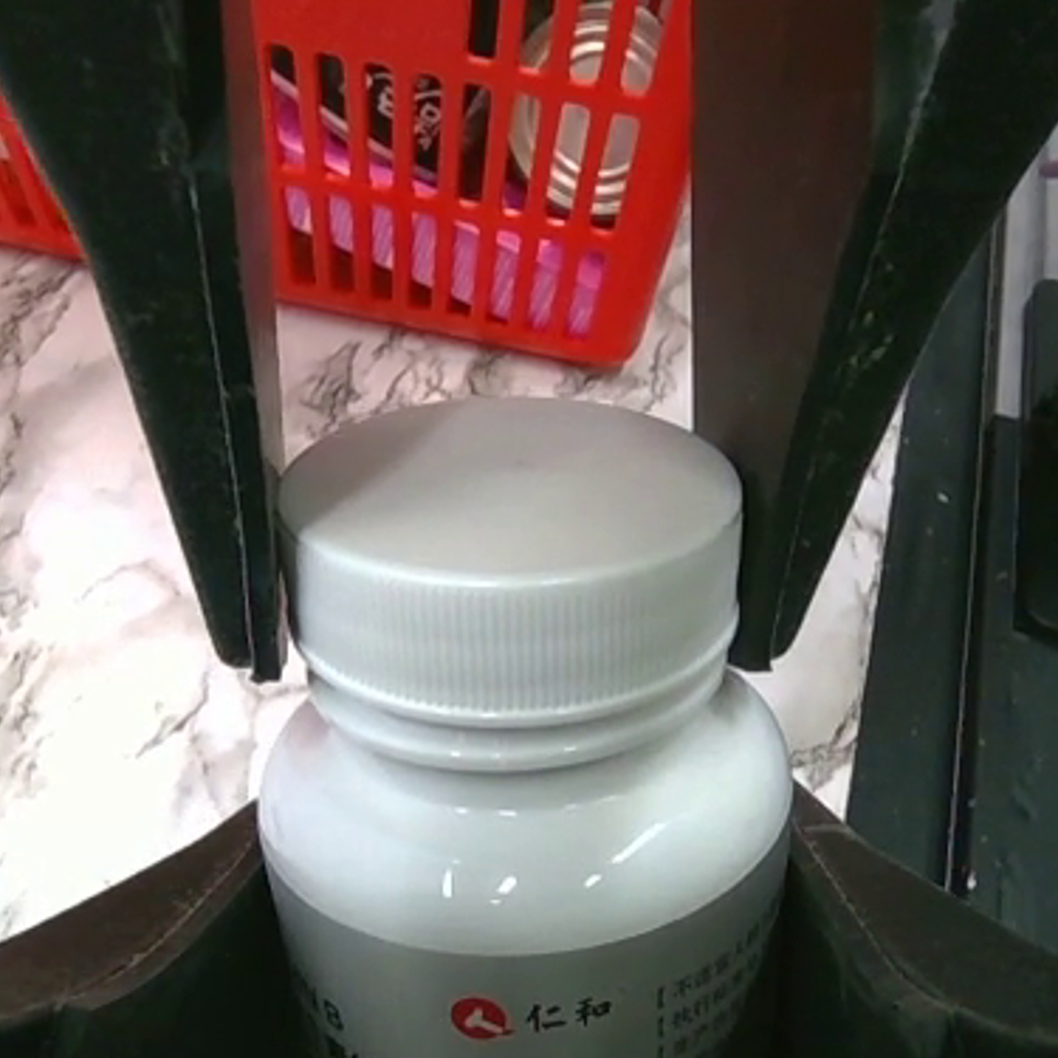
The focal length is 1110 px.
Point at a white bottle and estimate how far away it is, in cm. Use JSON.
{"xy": [526, 785], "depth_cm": 8.7}
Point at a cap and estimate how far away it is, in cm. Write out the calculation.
Pixel: (509, 560)
Edge pixels: (289, 562), (737, 562)
Size in pixels = 737 − 289 = 448 px
Real size ≈ 3.5 cm
Depth = focal length × real size ÷ size in pixels = 1110 × 3.5 ÷ 448 = 8.7 cm
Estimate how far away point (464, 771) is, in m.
0.09
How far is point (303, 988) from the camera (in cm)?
10.1
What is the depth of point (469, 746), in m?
0.08
